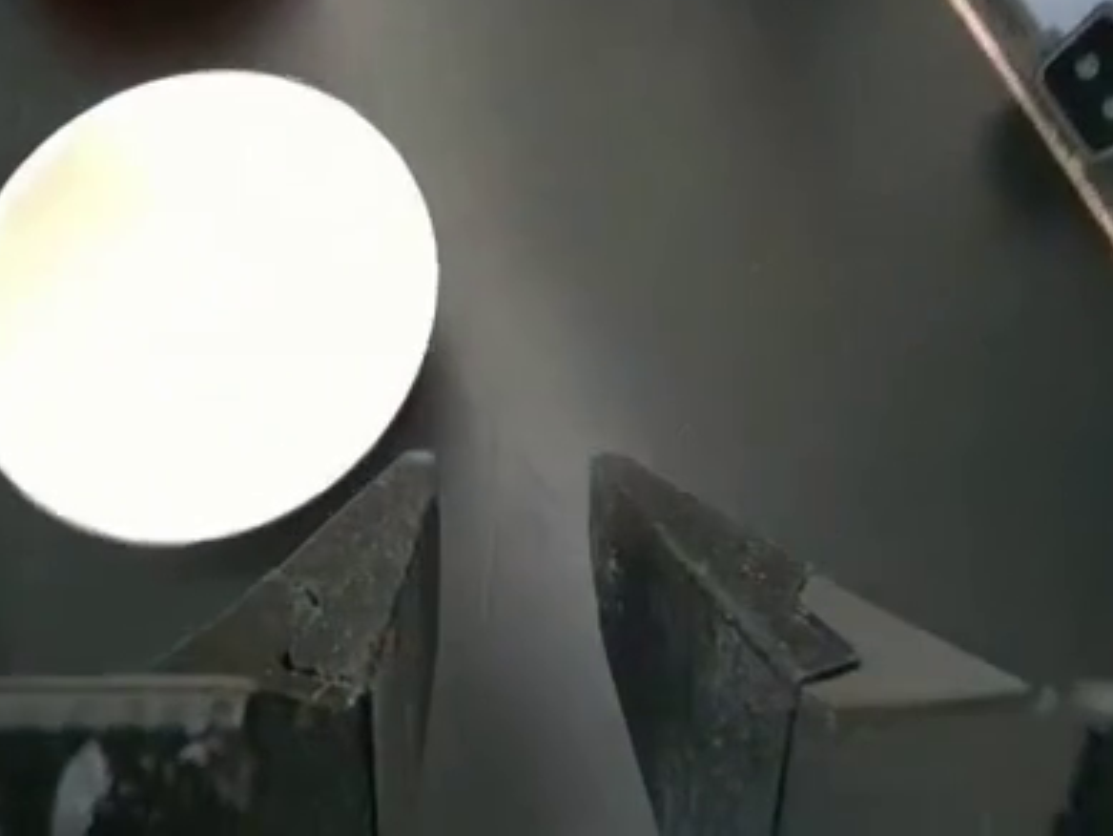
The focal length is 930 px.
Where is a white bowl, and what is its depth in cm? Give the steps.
Pixel: (195, 307)
Opposite edges: (36, 502), (355, 112)
Apparent size = √((355 - 36)² + (502 - 112)²) = 504 px
True size ≈ 15.1 cm
Distance from the camera = focal length × true size / apparent size = 930 × 15.1 / 504 = 27.9 cm
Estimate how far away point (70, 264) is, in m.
0.300
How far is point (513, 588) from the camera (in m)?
0.318
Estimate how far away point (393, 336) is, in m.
0.277
